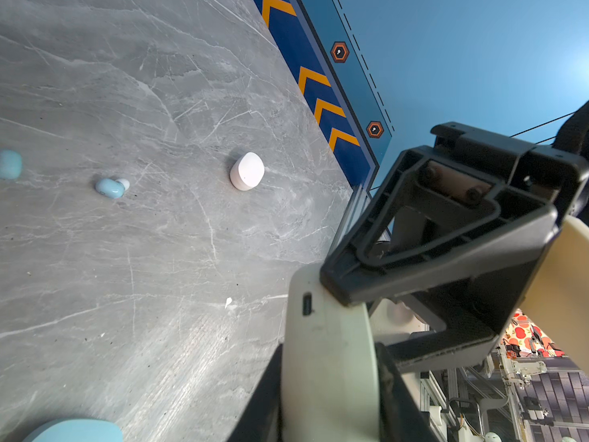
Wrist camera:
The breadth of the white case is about 6 cm.
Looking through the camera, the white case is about 39 cm away.
